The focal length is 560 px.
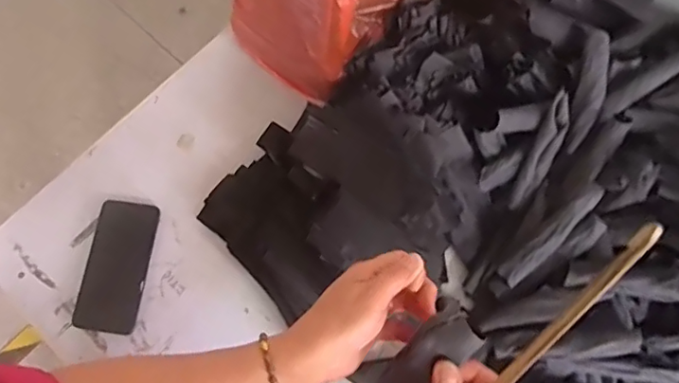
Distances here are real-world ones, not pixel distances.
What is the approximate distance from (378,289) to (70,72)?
1.65m

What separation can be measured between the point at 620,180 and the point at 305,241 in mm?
363

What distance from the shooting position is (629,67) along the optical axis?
0.71 metres

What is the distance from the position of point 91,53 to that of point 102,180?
1187mm

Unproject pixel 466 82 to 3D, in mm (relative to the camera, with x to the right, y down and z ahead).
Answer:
(156, -137, 707)

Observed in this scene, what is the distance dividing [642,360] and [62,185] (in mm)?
734

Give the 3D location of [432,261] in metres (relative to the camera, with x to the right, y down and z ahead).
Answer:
(0.115, 0.087, 0.728)

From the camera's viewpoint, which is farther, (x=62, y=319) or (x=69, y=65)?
(x=69, y=65)

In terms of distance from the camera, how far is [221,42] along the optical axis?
807mm

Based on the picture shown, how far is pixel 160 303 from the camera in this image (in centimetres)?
71.5

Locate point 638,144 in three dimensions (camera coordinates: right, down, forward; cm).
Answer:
(37.1, -6.0, 73.5)

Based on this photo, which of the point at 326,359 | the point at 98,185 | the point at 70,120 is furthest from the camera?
the point at 70,120

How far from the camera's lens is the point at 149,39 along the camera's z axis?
169.1 centimetres

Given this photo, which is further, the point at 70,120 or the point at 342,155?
the point at 70,120

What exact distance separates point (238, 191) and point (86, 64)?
1.28 meters

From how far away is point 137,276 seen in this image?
2.348ft

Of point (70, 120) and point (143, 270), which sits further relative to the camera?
point (70, 120)

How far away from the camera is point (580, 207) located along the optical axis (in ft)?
2.21

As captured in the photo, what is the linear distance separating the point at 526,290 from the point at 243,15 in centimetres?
50.0

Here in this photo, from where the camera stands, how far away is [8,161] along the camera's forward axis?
1705mm

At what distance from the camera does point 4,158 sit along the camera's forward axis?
1.71 m

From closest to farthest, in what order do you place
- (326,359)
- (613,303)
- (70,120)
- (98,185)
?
(326,359)
(613,303)
(98,185)
(70,120)

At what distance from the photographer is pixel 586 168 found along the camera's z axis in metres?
0.69
